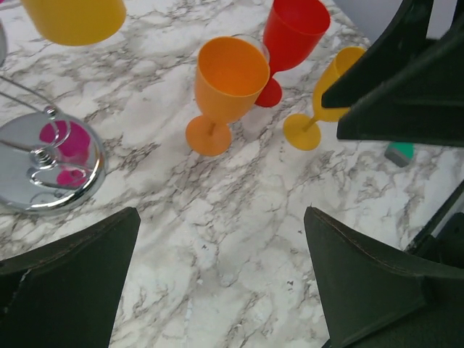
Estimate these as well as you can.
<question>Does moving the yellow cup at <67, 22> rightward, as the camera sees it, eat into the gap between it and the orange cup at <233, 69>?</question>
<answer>yes</answer>
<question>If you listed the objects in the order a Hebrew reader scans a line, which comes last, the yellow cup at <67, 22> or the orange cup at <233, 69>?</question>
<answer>the yellow cup</answer>
